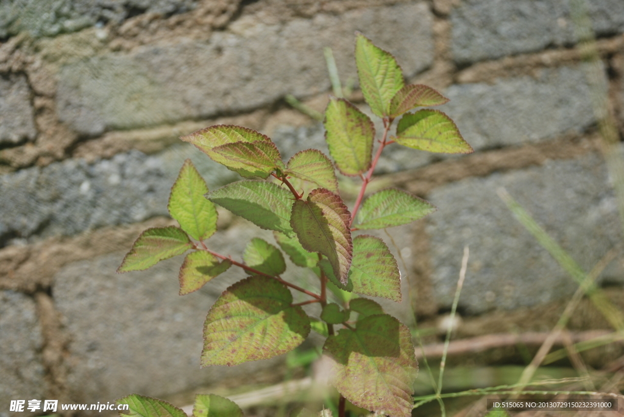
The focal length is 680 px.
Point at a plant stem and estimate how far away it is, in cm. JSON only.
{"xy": [261, 273], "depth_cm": 44.3}
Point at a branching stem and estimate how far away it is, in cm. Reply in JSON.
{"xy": [371, 168], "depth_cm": 43.7}
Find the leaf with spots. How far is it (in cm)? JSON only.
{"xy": [252, 323], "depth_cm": 40.5}
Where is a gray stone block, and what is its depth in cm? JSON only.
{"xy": [144, 324], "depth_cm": 70.7}
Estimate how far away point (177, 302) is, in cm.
71.4
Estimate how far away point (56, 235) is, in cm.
67.1
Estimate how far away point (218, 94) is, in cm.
67.7
